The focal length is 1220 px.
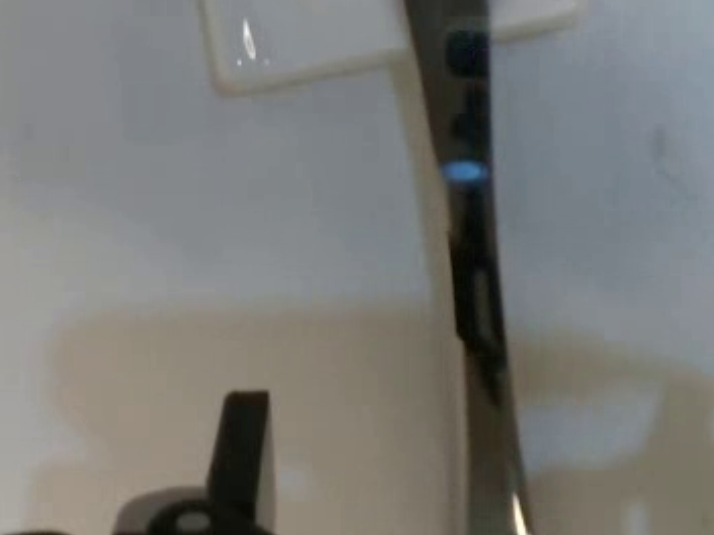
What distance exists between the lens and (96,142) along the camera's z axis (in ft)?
0.859

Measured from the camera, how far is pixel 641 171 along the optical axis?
0.248 m

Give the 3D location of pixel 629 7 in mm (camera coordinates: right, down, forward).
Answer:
(55, -52, 246)

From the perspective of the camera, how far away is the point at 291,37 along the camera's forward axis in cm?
24.2

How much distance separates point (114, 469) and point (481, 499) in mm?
79

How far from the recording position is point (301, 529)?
26.1 centimetres

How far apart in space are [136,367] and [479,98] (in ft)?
0.305

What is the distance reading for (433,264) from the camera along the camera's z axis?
254 millimetres

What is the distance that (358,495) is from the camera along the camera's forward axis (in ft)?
0.851

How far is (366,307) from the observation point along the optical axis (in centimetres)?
25.7

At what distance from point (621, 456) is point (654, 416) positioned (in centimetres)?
1.0

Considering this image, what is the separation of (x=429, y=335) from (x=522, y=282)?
0.072 feet

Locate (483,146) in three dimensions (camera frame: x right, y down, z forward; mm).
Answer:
(26, -24, 248)

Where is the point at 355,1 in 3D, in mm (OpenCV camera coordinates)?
(0, -53, 240)

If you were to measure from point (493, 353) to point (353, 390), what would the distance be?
30 millimetres

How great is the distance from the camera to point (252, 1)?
24.2 cm

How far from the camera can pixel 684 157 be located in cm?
24.7

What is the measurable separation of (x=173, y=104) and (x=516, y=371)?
3.60 inches
